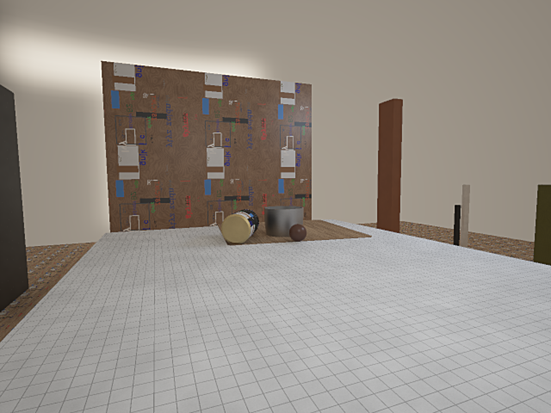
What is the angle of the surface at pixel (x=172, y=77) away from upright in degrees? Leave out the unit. 0
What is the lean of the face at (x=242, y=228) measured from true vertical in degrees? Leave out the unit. 0
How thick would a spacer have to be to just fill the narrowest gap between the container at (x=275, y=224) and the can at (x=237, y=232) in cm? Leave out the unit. 1.5
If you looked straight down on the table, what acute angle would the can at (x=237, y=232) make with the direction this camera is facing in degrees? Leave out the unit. 6
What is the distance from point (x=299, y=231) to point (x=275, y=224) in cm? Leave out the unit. 9.0
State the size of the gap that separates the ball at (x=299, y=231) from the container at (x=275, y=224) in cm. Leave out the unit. 3.6
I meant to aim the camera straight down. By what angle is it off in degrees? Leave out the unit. 85
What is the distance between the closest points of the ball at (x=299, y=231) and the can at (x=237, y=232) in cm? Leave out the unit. 8.0
